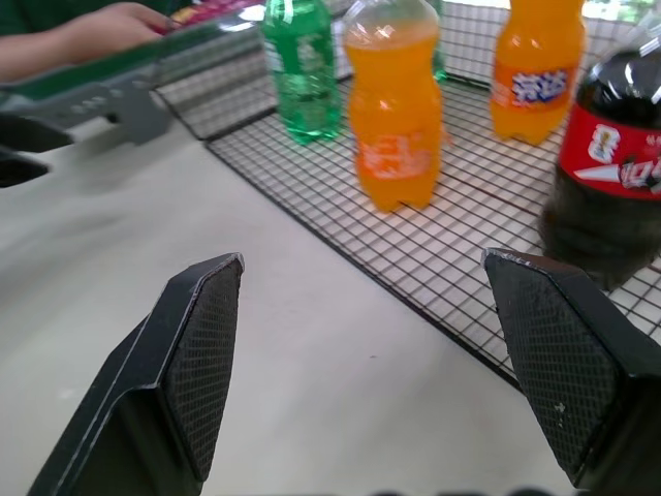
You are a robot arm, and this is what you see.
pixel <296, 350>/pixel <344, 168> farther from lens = pixel <344, 168>
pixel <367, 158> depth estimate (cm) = 26.8
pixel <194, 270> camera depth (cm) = 8.6
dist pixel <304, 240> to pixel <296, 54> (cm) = 16.1
